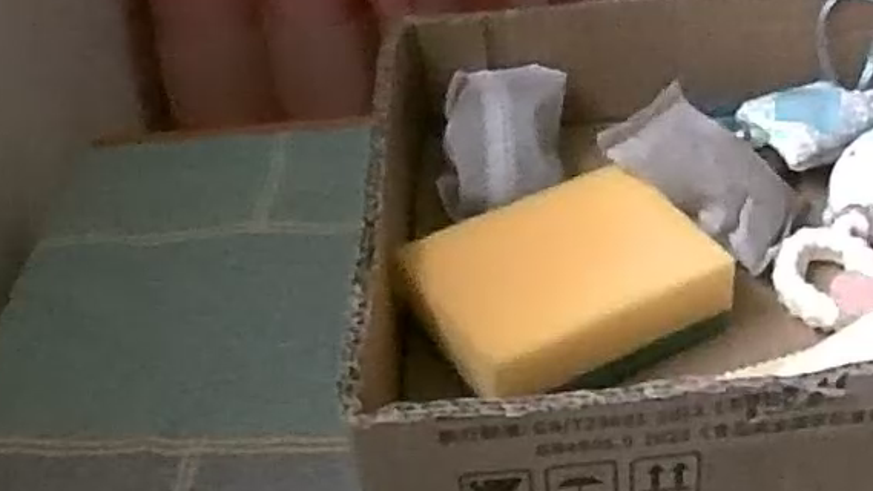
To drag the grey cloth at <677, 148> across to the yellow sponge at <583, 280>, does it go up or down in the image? Down
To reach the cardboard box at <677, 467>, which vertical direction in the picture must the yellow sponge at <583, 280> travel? Down
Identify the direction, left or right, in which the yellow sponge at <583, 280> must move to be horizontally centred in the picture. Left
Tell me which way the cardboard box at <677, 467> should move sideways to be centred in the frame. Left
